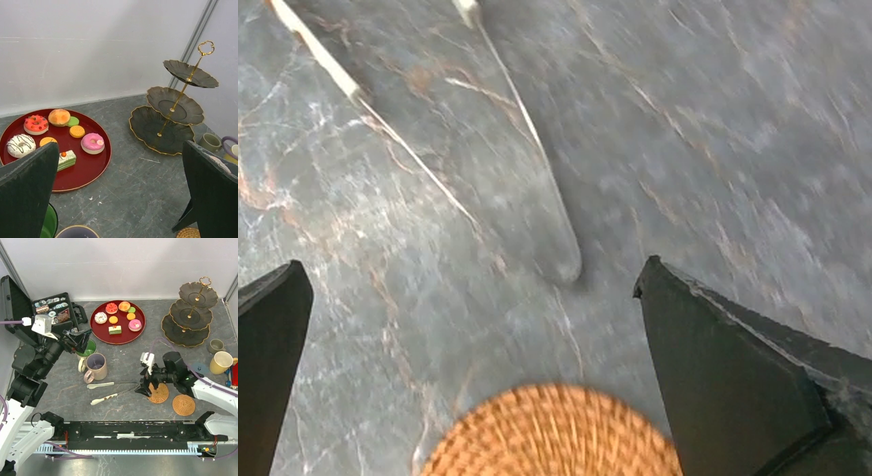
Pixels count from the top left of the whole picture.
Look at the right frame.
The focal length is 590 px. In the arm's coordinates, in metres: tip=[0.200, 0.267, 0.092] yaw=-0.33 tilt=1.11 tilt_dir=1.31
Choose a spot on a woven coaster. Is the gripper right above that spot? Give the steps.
Woven coaster: pixel (551, 459)
Spot straight below the gripper: (504, 297)
Offset right in the image: about 0.016 m
Offset up in the image: about -0.059 m
Image right, in the arm's axes = (cos(yaw), sin(yaw)) = (cos(-0.33), sin(-0.33)) = (0.946, -0.324)
Image up, in the arm's axes = (-sin(yaw), cos(yaw)) = (0.324, 0.946)
Move = offset right * image right + offset up * image up = 0.016 * (0.946, -0.324) + (-0.059) * (0.324, 0.946) = (-0.004, -0.061) m
Goal = tip + move = (0.200, 0.267) + (-0.004, -0.061) = (0.196, 0.206) m
Distance to move = sqrt((-0.004)^2 + (-0.061)^2) = 0.061 m
Lined up (within 0.02 m)? 0.061 >= 0.02, so no
